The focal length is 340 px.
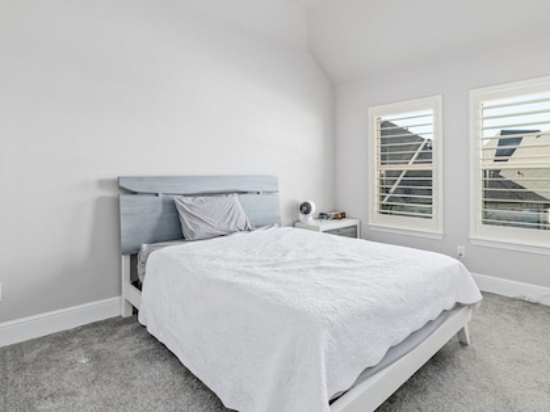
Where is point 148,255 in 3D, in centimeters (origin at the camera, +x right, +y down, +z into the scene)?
(-89, 34, 258)

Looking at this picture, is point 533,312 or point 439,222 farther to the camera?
point 439,222

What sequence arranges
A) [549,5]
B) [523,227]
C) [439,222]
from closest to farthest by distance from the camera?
1. [549,5]
2. [523,227]
3. [439,222]

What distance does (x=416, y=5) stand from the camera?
2.92 meters

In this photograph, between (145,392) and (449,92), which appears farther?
(449,92)

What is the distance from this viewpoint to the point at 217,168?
3.39 metres

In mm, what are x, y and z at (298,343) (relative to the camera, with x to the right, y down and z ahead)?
(94, 486, 1267)

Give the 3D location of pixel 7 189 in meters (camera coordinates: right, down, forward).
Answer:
(-1.74, -0.13, 2.40)

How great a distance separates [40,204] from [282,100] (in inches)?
98.3

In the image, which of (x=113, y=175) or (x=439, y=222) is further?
(x=439, y=222)

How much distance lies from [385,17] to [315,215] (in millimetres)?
2387

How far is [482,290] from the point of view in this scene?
318 cm

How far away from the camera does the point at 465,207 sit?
3.27 meters

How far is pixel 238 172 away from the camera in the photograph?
3548 mm

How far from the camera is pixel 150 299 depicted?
93.4 inches

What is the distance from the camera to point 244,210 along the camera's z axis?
11.3 ft

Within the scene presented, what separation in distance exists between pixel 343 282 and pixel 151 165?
2045 mm

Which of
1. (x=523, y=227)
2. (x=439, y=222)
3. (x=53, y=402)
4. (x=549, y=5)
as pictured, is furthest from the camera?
(x=439, y=222)

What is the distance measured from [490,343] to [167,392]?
1997 mm

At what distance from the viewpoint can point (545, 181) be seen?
2.73 metres

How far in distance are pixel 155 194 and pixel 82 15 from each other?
1.45 metres

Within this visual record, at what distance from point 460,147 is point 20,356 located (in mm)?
3848

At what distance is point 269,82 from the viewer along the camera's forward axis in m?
3.72
